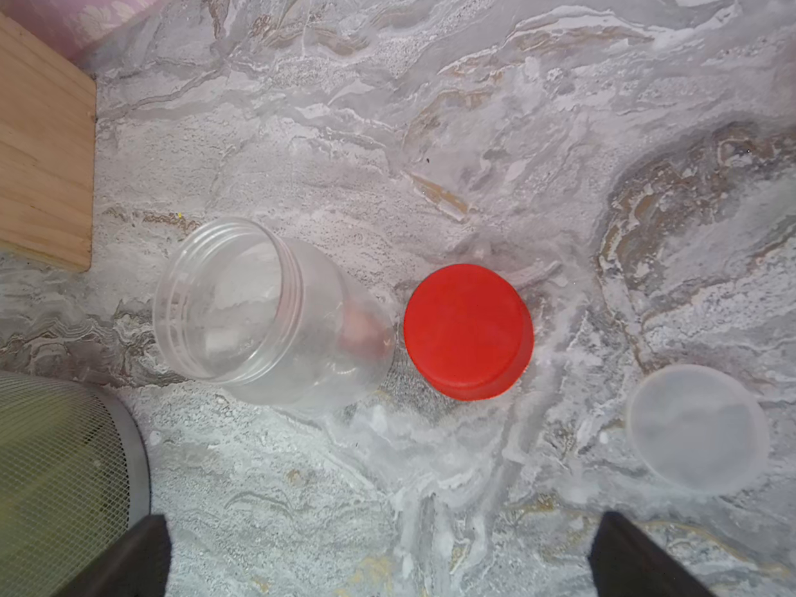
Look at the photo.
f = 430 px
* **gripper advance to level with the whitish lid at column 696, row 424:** 10.1 cm
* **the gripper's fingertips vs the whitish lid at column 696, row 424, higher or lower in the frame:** lower
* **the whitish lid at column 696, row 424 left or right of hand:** right
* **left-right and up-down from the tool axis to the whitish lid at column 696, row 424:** right 15.6 cm; down 6.1 cm
